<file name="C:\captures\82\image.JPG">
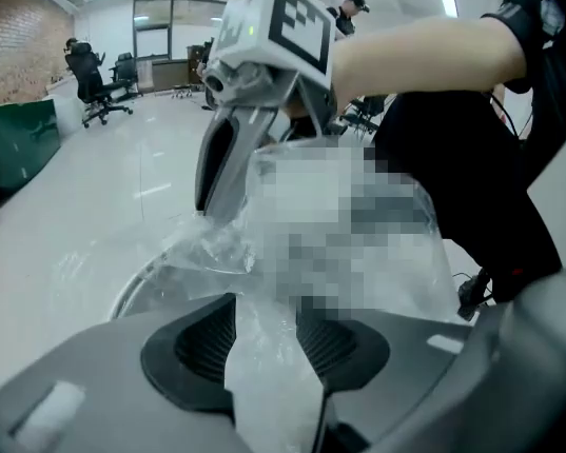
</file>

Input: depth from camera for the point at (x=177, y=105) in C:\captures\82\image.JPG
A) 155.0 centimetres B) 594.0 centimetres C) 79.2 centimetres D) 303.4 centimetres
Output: A) 155.0 centimetres
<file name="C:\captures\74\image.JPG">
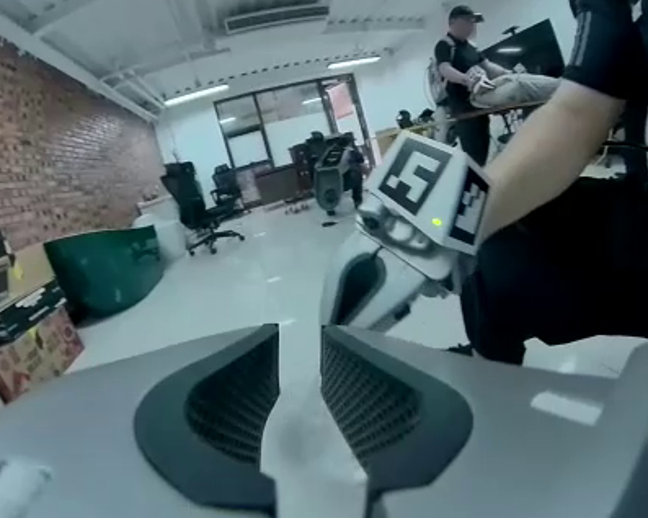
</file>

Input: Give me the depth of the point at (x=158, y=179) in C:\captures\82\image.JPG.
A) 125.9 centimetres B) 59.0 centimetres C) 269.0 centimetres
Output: B) 59.0 centimetres
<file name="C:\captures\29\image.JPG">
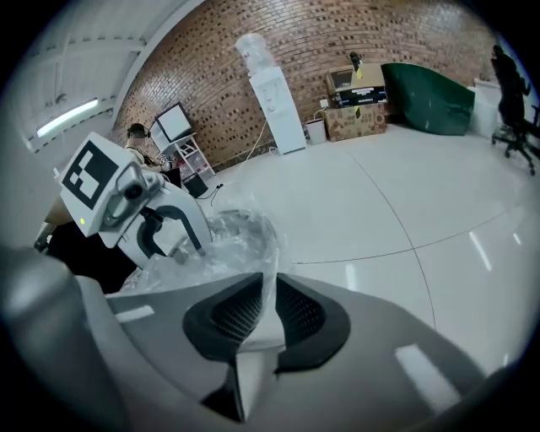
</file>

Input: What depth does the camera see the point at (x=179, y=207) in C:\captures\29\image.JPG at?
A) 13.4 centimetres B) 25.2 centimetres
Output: A) 13.4 centimetres
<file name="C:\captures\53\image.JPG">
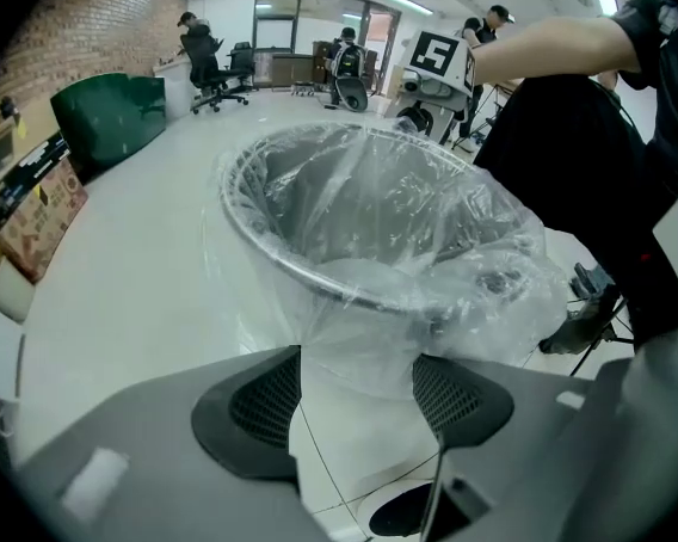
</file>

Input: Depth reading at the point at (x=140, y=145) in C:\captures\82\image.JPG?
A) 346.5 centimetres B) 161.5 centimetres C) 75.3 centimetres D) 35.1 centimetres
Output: C) 75.3 centimetres
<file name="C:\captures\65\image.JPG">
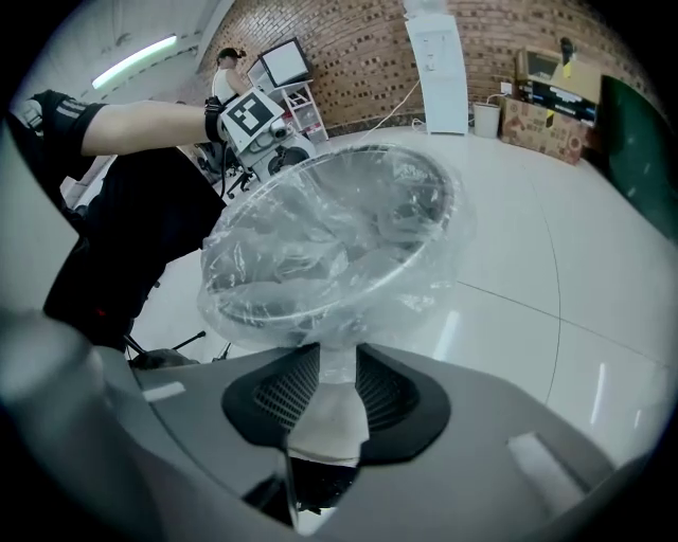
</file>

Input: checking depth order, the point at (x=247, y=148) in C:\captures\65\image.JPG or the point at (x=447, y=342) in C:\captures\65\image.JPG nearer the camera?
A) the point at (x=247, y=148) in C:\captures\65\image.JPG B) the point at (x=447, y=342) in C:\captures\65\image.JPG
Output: A) the point at (x=247, y=148) in C:\captures\65\image.JPG
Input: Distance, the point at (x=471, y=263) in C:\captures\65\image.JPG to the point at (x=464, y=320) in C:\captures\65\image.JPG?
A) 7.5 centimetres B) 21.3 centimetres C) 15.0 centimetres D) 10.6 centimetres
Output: C) 15.0 centimetres
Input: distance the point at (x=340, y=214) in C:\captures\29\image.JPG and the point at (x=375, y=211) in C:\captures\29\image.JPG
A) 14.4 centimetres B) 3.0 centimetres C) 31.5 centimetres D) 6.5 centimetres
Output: A) 14.4 centimetres
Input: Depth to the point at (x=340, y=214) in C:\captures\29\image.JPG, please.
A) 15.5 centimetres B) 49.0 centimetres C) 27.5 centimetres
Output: B) 49.0 centimetres
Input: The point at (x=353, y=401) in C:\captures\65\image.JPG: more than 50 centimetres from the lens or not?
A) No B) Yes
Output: A) No
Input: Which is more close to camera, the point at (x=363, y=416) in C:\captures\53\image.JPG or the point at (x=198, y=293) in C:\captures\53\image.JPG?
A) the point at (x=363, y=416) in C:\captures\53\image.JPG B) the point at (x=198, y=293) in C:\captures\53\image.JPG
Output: A) the point at (x=363, y=416) in C:\captures\53\image.JPG
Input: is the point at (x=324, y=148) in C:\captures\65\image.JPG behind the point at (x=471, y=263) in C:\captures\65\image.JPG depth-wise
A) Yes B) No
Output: A) Yes
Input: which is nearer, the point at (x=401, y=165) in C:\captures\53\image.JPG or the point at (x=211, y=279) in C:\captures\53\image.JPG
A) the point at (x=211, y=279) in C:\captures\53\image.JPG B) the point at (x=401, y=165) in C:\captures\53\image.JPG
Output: B) the point at (x=401, y=165) in C:\captures\53\image.JPG
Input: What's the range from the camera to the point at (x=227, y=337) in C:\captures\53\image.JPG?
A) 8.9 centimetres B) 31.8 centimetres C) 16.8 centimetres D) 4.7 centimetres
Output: B) 31.8 centimetres
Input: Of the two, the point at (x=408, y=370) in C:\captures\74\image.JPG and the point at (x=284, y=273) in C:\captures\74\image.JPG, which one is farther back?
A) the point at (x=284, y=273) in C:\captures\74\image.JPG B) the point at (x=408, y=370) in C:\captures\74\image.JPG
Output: A) the point at (x=284, y=273) in C:\captures\74\image.JPG
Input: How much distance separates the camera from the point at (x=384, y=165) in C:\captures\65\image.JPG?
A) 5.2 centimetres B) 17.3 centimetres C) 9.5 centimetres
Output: B) 17.3 centimetres
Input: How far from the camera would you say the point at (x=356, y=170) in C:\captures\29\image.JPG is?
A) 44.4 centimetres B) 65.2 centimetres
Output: B) 65.2 centimetres
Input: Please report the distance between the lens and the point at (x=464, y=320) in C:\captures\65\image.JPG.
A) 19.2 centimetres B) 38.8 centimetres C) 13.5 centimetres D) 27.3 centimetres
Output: D) 27.3 centimetres
